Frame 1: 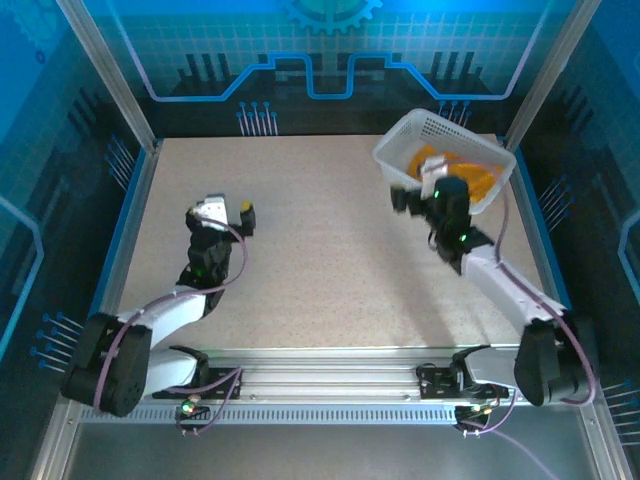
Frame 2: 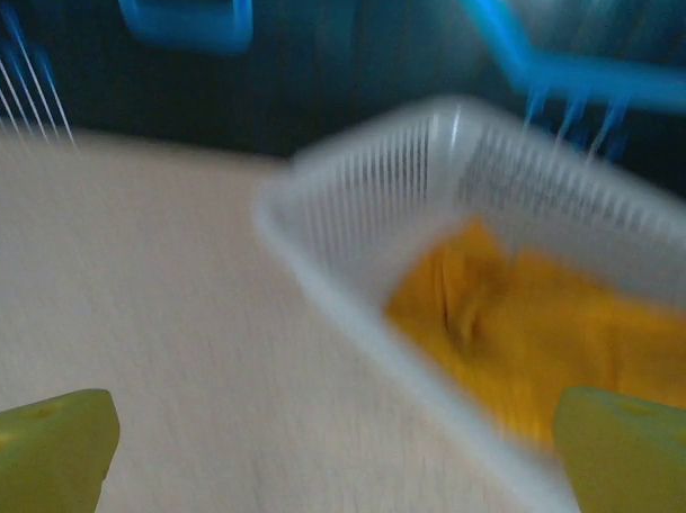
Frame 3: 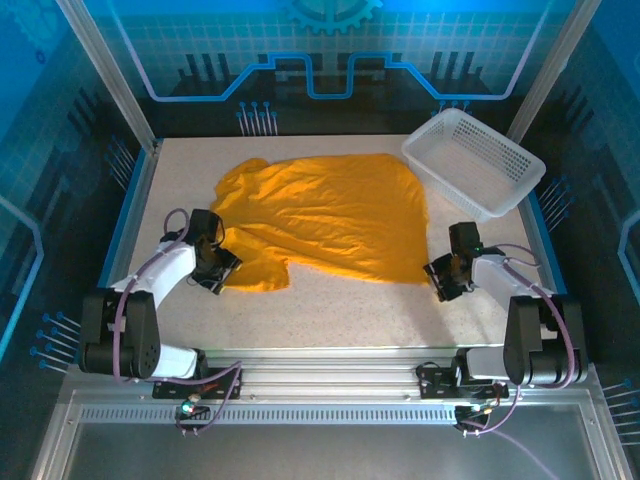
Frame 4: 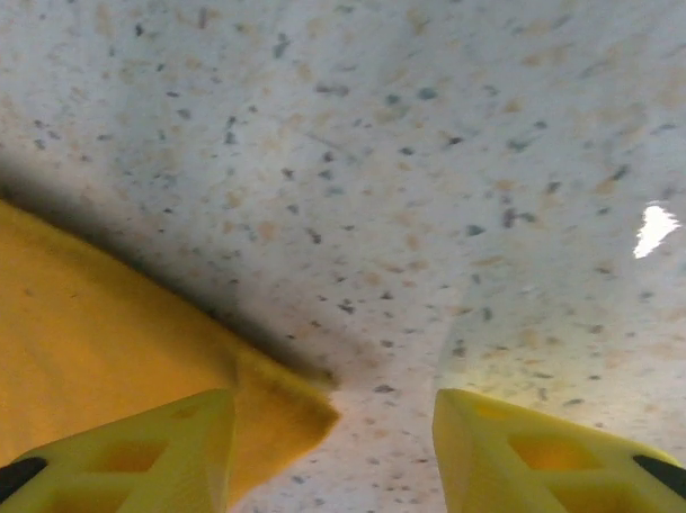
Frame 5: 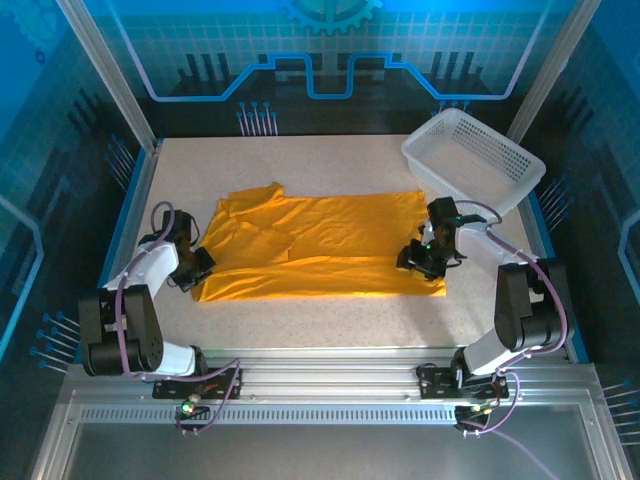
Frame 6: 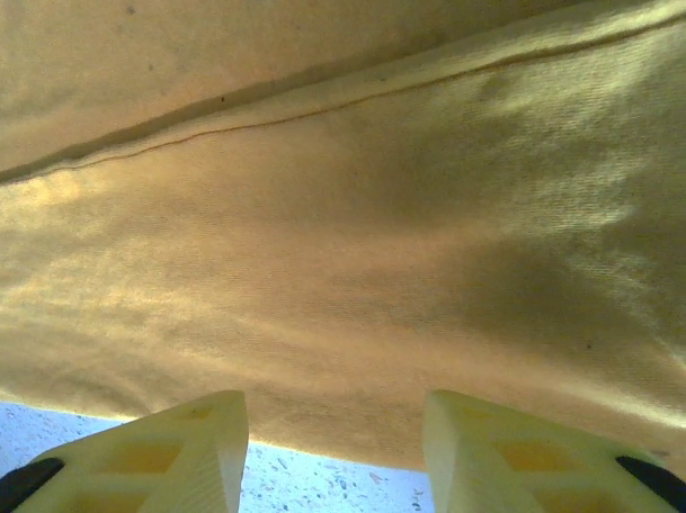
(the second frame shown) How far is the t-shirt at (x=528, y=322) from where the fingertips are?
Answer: 26.7 cm
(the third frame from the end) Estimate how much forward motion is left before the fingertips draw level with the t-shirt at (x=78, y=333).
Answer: 2.8 cm
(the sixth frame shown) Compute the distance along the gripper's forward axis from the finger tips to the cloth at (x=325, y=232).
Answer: 4.1 cm
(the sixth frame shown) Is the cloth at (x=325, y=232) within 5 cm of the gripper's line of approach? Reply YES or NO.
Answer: YES
